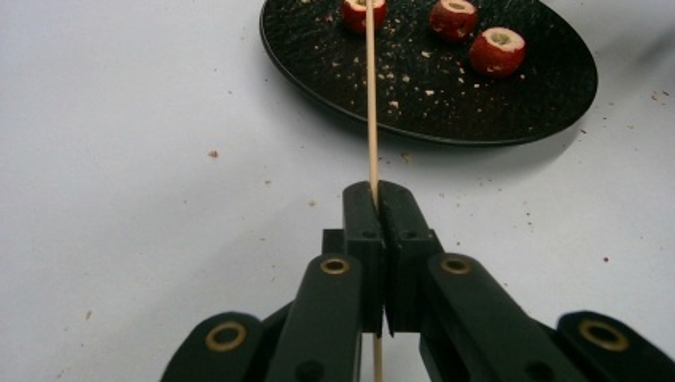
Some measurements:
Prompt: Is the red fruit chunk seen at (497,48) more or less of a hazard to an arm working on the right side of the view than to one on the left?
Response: more

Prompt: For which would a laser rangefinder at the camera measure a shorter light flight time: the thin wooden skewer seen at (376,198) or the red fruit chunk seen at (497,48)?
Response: the thin wooden skewer

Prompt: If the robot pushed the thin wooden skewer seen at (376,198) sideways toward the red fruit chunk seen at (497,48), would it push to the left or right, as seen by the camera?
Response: right

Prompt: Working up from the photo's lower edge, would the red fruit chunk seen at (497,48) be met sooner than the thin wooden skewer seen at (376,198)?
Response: no

